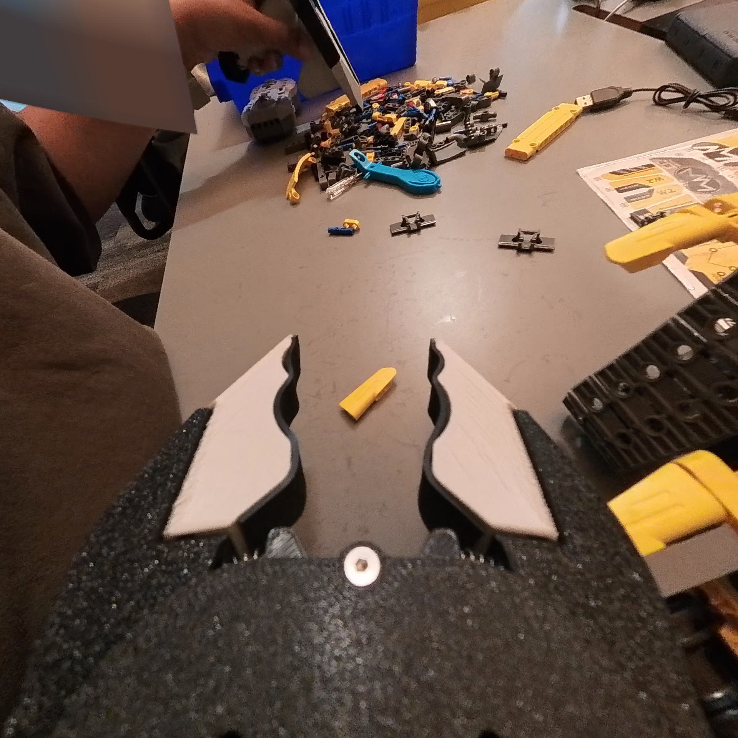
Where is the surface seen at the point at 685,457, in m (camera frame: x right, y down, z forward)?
(0.087, 0.024, 0.085)

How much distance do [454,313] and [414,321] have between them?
0.028 metres

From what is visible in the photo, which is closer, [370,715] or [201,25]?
[370,715]

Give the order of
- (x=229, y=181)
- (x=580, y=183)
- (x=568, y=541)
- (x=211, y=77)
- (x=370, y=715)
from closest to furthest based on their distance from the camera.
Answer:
(x=370, y=715) → (x=568, y=541) → (x=580, y=183) → (x=229, y=181) → (x=211, y=77)

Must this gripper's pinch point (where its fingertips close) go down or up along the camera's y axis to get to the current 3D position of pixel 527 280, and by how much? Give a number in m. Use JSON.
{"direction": "up", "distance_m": 0.047}

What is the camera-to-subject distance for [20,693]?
0.377ft

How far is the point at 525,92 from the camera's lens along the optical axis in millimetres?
344

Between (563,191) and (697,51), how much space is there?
23.1cm

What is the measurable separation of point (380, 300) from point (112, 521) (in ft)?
0.645

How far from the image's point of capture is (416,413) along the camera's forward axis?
18.1 cm

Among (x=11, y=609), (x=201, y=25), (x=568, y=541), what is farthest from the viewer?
(x=201, y=25)

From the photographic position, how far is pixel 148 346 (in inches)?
8.72

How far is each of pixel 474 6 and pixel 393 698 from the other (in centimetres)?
83.3

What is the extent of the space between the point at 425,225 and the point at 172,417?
0.794 feet

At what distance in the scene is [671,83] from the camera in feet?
0.910

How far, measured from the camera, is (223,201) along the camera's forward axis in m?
0.350

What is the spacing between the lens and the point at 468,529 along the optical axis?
0.219 feet

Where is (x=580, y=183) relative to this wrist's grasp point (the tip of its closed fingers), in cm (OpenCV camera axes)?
(17.4, -13.7, 10.1)

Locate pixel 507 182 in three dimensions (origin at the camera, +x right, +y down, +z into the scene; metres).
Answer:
(0.122, -0.164, 0.272)

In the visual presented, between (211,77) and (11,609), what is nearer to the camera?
(11,609)

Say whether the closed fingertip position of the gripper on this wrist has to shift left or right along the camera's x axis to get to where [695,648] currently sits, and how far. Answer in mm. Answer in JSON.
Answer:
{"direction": "right", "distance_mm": 77}

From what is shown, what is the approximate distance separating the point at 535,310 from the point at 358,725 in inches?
8.38

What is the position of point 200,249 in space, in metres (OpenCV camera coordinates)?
(-0.169, -0.120, 0.310)

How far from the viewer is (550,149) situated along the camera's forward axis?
284 millimetres

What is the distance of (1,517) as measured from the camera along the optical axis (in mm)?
132

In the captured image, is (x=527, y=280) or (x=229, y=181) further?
(x=229, y=181)

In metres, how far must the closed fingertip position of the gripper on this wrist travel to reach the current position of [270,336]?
0.110
